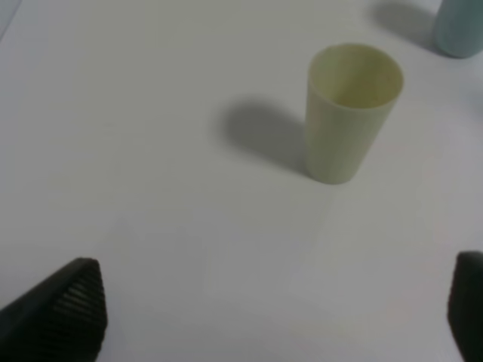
> Determine the physical width of the pale tumbler at 351,112. No need to be exact.
57 millimetres.
> Roughly how long would you say the pale tumbler at 351,112 is? No need to be exact.
110 millimetres.
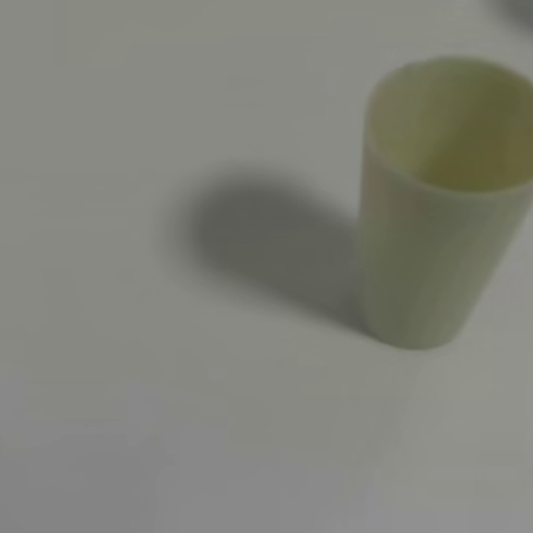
> Determine the physical width of the yellow cup at 454,194. No need to be exact.
58 millimetres.
> Roughly how long would you say the yellow cup at 454,194 is? No need to be exact.
104 millimetres.
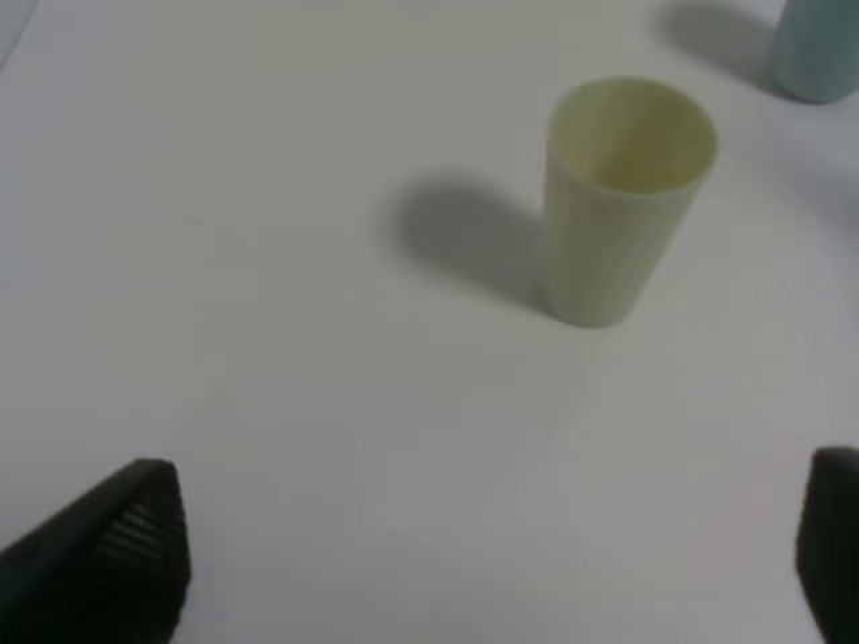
> Determine the physical width of the green tumbler at 624,201. No need to be exact.
58 millimetres.
> Roughly how long would you say the green tumbler at 624,201 is? No need to be exact.
104 millimetres.
